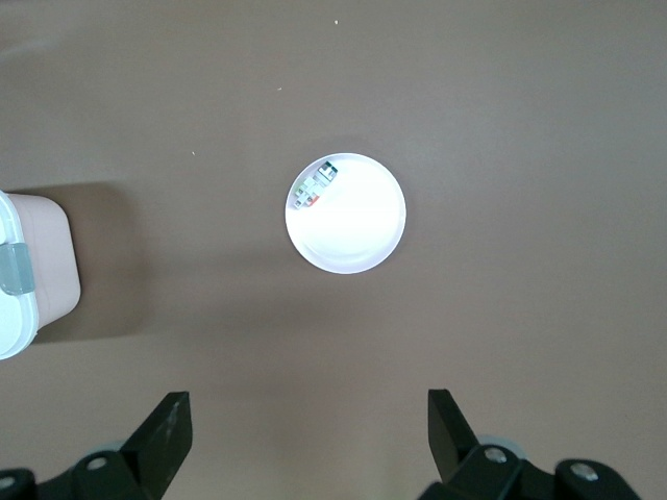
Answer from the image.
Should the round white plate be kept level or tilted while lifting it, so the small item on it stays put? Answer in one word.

Level

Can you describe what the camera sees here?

A round white plate with a small, mostly white packet-like item near its rim sits on a plain grey-brown surface. A pale container with a clip on its lid is partly in view at the left edge. Two black gripper fingers reach in from the bottom.

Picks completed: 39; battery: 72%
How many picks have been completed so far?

39 picks

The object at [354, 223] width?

The object at [354, 223]: about 186 mm.

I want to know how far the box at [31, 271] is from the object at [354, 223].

Estimated: 444 mm.

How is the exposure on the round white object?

It is very bright and looks overexposed, with little surface detail showing.

